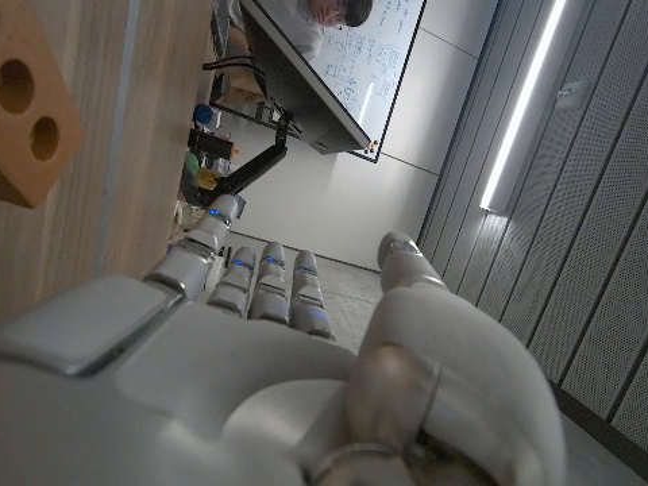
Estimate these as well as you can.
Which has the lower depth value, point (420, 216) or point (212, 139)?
Point (212, 139).
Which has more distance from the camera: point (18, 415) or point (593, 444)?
Point (593, 444).
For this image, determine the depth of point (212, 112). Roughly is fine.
105 centimetres.
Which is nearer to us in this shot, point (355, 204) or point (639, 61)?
Point (639, 61).
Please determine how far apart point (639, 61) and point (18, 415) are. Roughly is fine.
198 centimetres.
